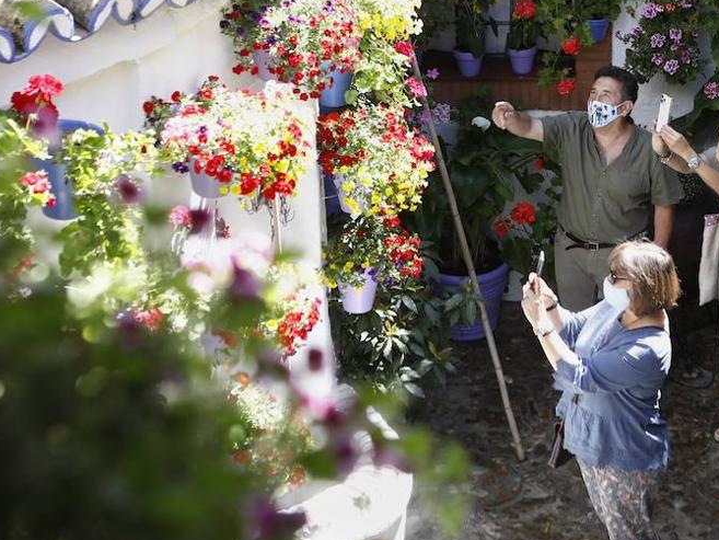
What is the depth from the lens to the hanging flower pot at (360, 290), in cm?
543.0
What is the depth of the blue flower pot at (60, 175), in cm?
308.2
